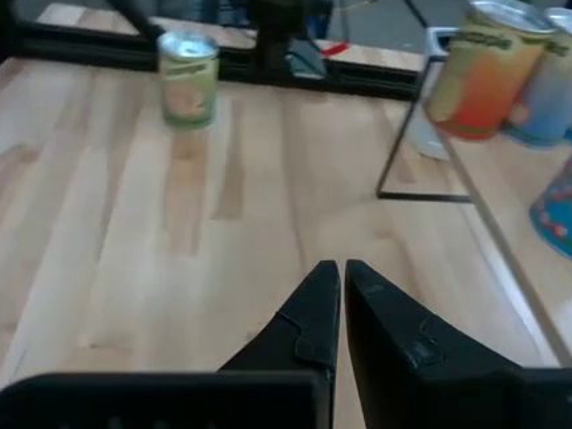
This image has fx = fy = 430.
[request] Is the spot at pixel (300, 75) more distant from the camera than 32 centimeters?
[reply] Yep.
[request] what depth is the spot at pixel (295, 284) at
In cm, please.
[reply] Maybe 41.2 centimeters.
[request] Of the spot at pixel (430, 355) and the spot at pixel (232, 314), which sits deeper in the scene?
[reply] The spot at pixel (232, 314) is further away.
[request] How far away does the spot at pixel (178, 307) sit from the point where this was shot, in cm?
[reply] The camera is 37.6 centimeters from the spot at pixel (178, 307).
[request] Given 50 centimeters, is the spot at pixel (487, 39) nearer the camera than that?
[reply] Yep.
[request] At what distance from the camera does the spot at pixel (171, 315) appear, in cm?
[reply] Roughly 37.0 centimeters from the viewpoint.
